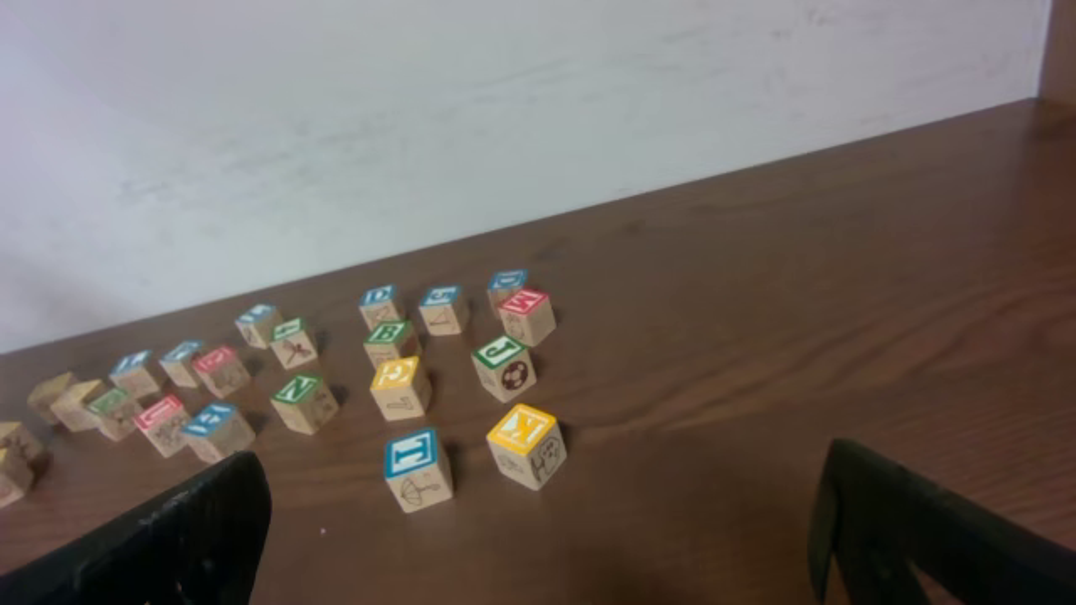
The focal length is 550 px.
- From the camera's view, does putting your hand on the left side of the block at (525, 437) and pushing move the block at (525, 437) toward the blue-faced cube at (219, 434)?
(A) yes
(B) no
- B
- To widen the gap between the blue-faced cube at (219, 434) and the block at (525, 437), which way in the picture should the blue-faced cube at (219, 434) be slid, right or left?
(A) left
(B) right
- A
